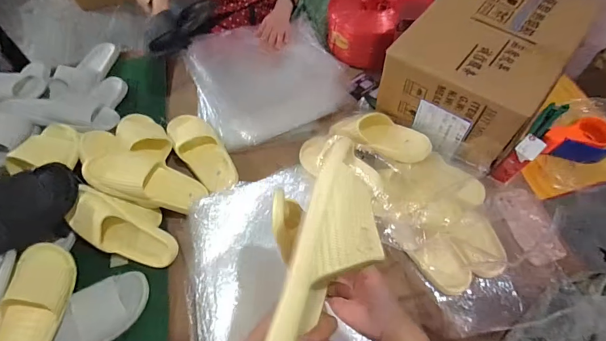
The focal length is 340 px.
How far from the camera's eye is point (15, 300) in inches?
22.96

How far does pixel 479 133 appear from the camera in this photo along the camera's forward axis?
65.8cm

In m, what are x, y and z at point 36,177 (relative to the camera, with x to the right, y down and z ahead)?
(-0.498, 0.012, 0.636)

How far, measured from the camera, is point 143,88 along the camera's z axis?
95.6cm

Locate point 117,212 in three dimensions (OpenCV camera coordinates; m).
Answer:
(-0.368, 0.083, 0.676)

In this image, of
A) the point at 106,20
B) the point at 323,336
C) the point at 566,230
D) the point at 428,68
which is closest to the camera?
the point at 323,336

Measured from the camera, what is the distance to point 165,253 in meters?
0.70

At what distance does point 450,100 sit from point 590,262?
3.237ft

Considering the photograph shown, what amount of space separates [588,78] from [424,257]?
1291 mm

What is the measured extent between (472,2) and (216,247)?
2.345ft

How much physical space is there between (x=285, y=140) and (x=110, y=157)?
1.268 ft

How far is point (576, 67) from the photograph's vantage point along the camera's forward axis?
1.86 metres

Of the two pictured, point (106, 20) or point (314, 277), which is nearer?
point (314, 277)

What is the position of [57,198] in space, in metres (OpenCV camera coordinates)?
(-0.484, 0.054, 0.672)

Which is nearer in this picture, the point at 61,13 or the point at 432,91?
the point at 432,91

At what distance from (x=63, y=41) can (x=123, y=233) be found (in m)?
1.82

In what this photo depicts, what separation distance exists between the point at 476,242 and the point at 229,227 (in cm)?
49.2

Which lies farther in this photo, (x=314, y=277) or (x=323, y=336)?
(x=323, y=336)

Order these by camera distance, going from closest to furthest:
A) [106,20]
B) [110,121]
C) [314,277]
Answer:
[314,277], [110,121], [106,20]

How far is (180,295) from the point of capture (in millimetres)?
690

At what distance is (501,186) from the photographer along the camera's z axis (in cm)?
72.2

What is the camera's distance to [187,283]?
69.1cm

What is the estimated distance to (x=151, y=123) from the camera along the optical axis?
2.746ft
